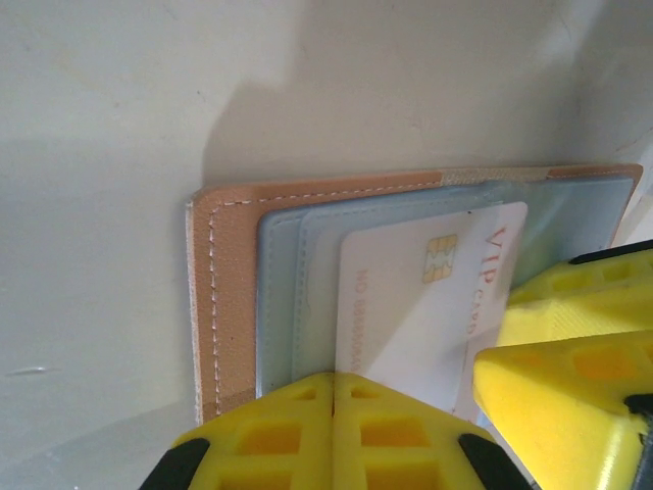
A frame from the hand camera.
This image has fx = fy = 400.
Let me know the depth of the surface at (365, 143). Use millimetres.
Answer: The depth is 81 millimetres.
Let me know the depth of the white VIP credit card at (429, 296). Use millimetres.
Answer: The depth is 99 millimetres.
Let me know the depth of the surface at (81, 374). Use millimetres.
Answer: The depth is 69 millimetres.
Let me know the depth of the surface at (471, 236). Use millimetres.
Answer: The depth is 100 millimetres.
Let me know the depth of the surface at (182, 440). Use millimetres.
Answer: The depth is 64 millimetres.
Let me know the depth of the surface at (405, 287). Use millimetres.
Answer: The depth is 93 millimetres.
